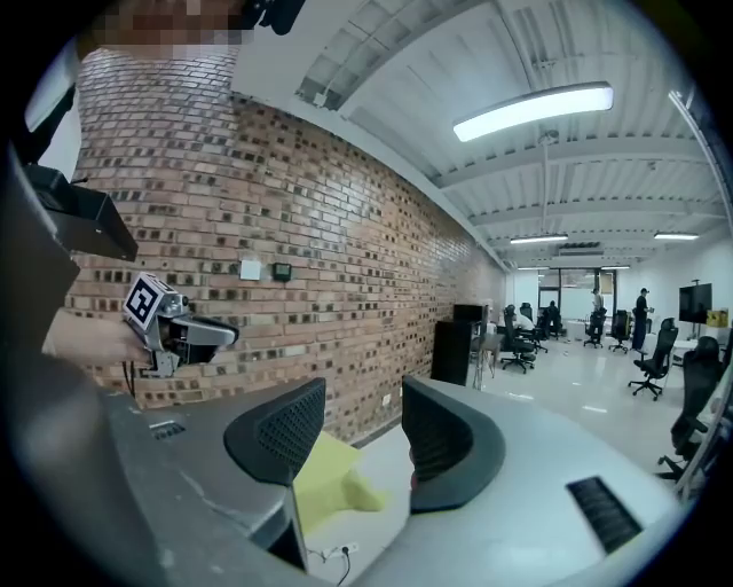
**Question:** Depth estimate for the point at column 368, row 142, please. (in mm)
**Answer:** About 1362 millimetres.

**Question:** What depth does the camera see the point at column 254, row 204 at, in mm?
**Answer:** Estimated at 845 millimetres.

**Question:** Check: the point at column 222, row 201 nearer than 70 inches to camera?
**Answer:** yep

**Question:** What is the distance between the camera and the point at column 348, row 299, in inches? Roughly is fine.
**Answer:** About 50 inches.

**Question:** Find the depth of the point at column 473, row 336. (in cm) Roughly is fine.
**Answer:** Somewhere near 185 centimetres.

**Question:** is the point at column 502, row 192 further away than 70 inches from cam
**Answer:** yep

